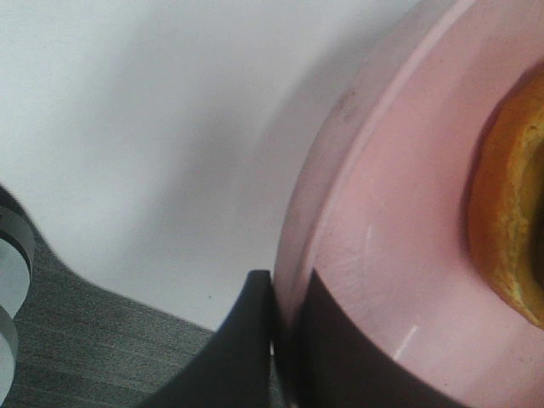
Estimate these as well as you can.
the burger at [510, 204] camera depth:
13 cm
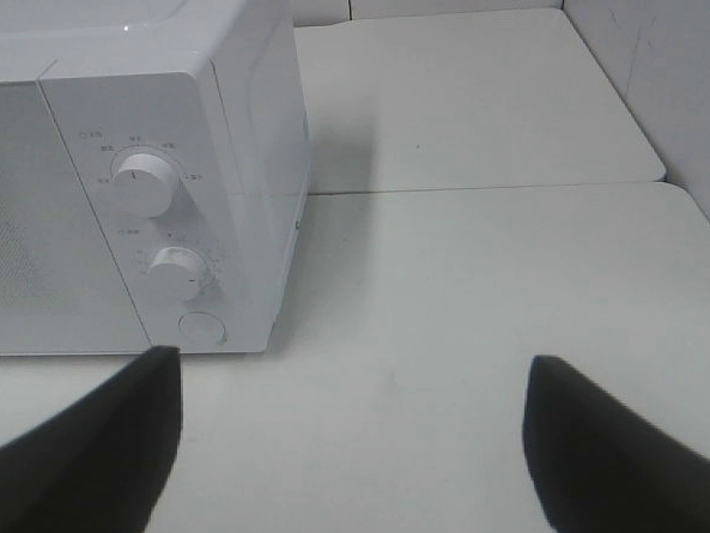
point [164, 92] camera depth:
34 cm
